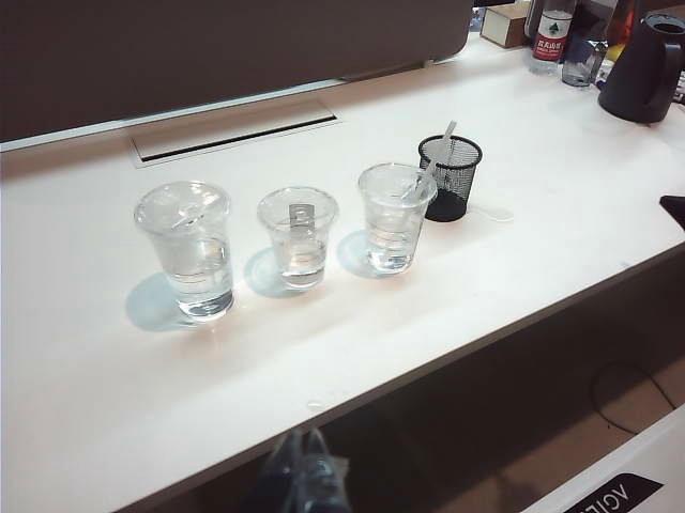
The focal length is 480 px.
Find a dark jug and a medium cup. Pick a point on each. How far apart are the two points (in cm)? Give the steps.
Dark jug: at (640, 84), depth ~ 95.8 cm
Medium cup: at (298, 216), depth ~ 57.7 cm
Gap in the image plane ~ 69.5 cm
Depth gap = 95.8 - 57.7 = 38.1 cm
Distance = sqrt(gap in the image plane**2 + depth gap**2) = sqrt(69.5**2 + 38.1**2) = 79.3 cm
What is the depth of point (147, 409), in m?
0.497
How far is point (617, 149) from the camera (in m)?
0.917
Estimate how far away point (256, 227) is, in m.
0.718
